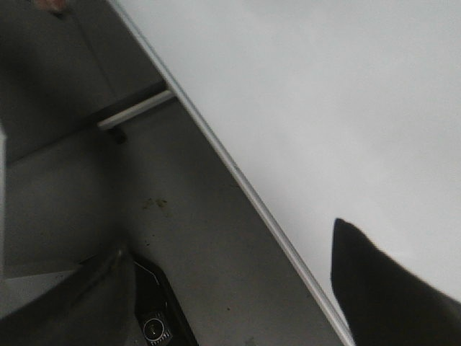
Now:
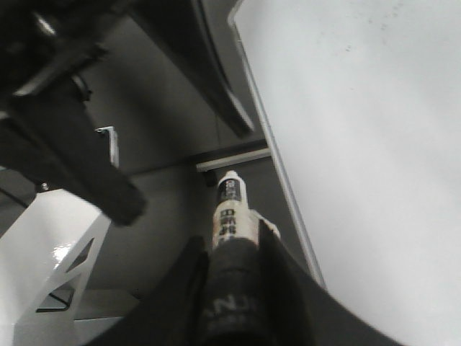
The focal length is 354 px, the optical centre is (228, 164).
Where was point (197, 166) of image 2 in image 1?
[99, 124]
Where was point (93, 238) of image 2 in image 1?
out of view
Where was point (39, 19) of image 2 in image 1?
out of view
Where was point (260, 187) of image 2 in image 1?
[171, 130]
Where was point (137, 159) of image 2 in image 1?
[32, 133]
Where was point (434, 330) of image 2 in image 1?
[318, 153]
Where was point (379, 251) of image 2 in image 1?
[265, 110]
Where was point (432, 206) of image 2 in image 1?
[294, 50]
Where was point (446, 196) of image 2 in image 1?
[302, 36]
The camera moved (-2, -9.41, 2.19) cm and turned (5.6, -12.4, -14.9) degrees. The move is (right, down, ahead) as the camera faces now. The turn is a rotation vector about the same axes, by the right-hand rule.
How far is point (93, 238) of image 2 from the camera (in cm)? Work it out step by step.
Match in image 1: out of view, so can't triangulate
Depth ≈ 48.6 cm
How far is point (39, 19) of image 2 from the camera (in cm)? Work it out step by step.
Match in image 1: out of view, so can't triangulate
Depth ≈ 12.3 cm
